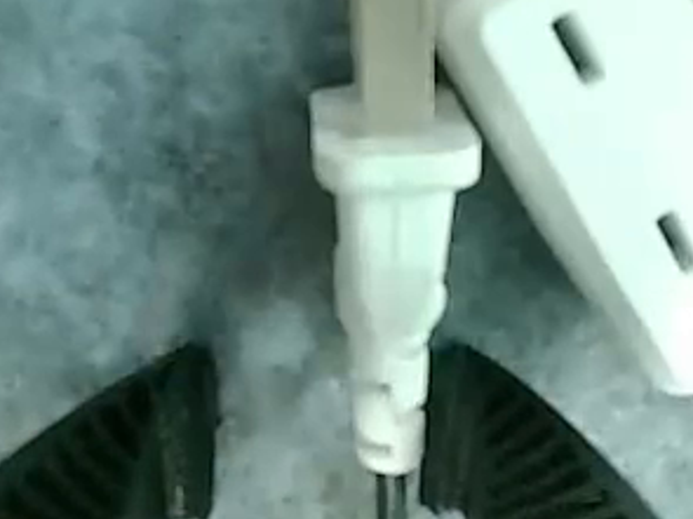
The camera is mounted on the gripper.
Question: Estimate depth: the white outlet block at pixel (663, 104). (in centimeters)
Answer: 9.1 centimetres

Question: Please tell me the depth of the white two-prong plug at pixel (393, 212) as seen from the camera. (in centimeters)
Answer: 9.3 centimetres

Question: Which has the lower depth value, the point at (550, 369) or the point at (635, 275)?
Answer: the point at (635, 275)

